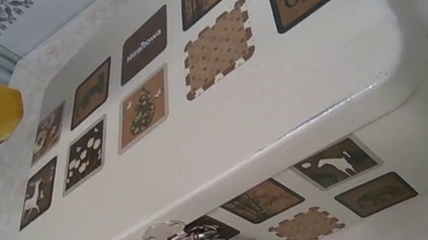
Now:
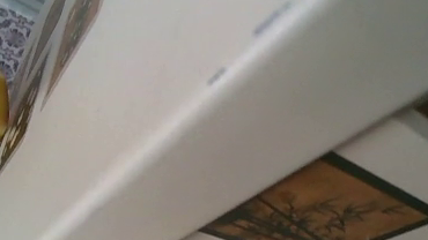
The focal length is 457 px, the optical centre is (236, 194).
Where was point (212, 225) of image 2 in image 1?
[225, 203]
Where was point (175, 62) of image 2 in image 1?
[228, 151]
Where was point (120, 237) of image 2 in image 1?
[198, 206]
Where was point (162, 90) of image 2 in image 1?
[225, 159]
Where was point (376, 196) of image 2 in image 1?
[283, 191]
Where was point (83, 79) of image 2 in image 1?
[169, 147]
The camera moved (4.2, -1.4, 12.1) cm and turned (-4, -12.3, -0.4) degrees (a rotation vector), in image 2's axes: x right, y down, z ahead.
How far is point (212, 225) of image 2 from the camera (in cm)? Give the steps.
In image 1: (225, 203)
Lens distortion: small
Corrected for the turn = (225, 203) rotated by (4, 12.3, 0.4) degrees = (324, 171)
Shift in x = 324 - 212 = 112 px
Pixels from centre = 324 - 236 = 88 px
Depth = (focal length * move right - pixels from centre * move ahead) / shift = (457 * 4.2 - 88 * 12.1) / 112 = (1919.4 - 1064.8) / 112 = 854.6 / 112 = 7.6 cm
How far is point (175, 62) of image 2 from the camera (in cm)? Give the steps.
In image 1: (228, 151)
Lens distortion: small
Corrected for the turn = (228, 151) rotated by (4, 12.3, 0.4) degrees = (328, 118)
Shift in x = 328 - 175 = 153 px
Pixels from centre = 328 - 236 = 92 px
Depth = (focal length * move right - pixels from centre * move ahead) / shift = (457 * 4.2 - 92 * 12.1) / 153 = (1919.4 - 1113.2) / 153 = 806.2 / 153 = 5.3 cm
